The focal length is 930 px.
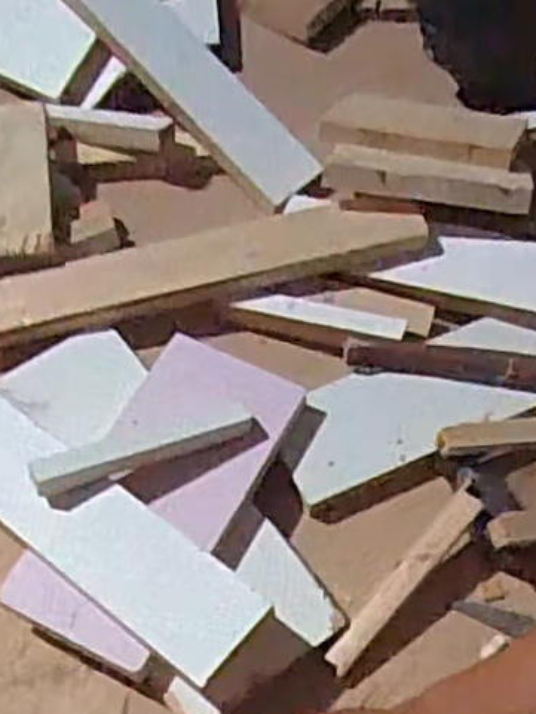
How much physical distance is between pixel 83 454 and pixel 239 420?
0.10m

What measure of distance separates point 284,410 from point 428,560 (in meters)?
0.14

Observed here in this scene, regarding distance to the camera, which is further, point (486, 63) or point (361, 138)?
point (486, 63)

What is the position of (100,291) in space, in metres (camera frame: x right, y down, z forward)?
(-0.120, -0.044, 0.673)

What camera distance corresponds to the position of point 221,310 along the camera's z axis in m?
0.68

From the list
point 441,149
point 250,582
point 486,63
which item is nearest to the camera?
point 250,582

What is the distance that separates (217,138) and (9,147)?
0.16m

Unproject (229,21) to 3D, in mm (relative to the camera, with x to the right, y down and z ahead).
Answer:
(-35, -291, 876)

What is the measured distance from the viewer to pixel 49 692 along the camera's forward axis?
54.9 cm

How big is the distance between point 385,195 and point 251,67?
28.3 centimetres

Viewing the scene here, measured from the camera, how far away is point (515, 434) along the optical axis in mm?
617

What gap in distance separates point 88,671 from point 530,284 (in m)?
0.40

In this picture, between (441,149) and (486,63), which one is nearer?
(441,149)

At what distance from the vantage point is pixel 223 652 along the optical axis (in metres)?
0.51

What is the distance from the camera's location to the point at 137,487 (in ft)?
1.85

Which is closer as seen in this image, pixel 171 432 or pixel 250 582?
pixel 250 582

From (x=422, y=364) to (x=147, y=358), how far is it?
0.19 metres

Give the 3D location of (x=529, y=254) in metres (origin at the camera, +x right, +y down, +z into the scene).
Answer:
(0.184, -0.069, 0.683)

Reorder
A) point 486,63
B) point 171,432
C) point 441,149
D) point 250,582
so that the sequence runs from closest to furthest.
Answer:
point 250,582 < point 171,432 < point 441,149 < point 486,63

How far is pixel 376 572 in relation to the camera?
0.60 metres

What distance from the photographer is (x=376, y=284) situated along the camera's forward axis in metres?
0.69

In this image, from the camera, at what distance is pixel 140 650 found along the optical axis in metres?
0.52

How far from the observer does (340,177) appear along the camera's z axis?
69.1 cm
